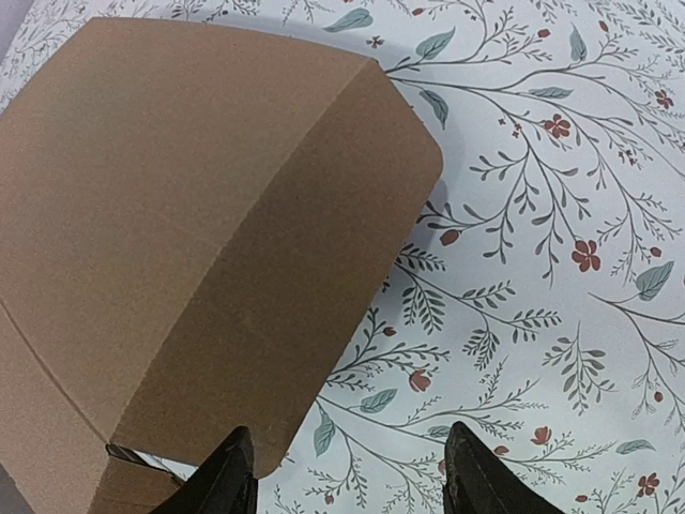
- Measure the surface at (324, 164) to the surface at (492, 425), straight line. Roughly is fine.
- 163 mm
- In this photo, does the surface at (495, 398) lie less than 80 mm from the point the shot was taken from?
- no
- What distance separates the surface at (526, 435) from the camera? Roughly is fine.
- 172 mm
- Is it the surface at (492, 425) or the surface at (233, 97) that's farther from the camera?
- the surface at (492, 425)
